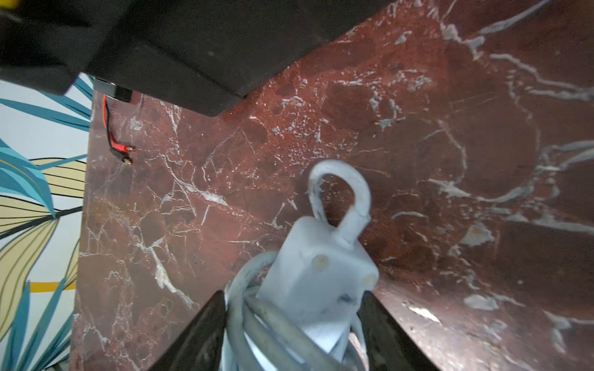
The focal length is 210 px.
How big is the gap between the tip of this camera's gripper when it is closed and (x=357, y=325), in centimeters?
5.5

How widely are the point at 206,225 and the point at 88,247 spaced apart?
0.263 m

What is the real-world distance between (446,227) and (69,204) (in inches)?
22.44

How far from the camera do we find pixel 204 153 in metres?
0.208

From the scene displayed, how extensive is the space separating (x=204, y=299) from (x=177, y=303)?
1.70 inches

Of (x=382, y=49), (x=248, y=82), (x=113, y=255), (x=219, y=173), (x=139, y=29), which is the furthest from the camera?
(x=113, y=255)

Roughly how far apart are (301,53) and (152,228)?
23.8 centimetres

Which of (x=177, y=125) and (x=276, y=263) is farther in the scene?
(x=177, y=125)

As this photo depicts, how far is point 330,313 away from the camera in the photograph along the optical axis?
0.102 metres

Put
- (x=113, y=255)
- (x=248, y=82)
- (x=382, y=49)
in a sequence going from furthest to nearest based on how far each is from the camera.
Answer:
(x=113, y=255), (x=248, y=82), (x=382, y=49)

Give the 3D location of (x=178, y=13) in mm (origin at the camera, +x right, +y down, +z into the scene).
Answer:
(-53, -75, 98)

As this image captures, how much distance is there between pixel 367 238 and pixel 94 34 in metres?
0.165

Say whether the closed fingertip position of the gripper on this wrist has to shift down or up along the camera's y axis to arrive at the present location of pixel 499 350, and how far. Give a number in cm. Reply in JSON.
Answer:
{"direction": "down", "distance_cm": 2.7}

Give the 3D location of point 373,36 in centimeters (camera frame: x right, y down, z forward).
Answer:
(5.4, -9.0, 13.8)

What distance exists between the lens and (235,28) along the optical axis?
4.56 inches

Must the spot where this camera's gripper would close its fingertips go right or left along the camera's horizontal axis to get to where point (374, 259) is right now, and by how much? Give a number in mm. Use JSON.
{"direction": "right", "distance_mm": 52}

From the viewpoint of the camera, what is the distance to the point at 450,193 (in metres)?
0.115

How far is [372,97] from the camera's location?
0.448ft

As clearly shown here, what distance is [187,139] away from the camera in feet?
0.728

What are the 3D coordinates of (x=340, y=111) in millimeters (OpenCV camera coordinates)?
(34, -46, 146)

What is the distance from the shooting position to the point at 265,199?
17.2cm

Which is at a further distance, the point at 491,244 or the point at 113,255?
the point at 113,255

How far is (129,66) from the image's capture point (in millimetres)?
117

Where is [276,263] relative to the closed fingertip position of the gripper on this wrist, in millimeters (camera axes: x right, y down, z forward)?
(-8, -12, 11)

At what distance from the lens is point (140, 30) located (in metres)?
0.100

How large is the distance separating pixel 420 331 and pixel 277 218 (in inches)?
4.36

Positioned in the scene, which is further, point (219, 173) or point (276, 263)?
point (219, 173)
